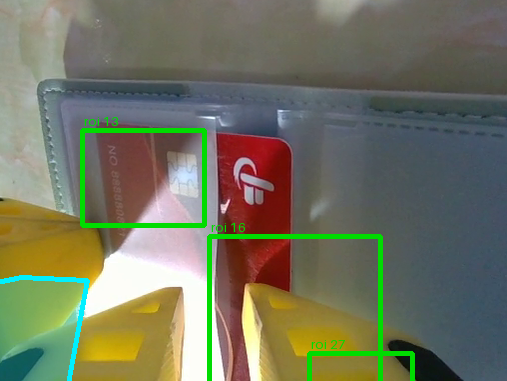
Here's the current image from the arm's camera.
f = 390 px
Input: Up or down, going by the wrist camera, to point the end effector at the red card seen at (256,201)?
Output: It's up.
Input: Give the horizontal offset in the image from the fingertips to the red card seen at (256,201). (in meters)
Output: It's 0.01 m to the right.
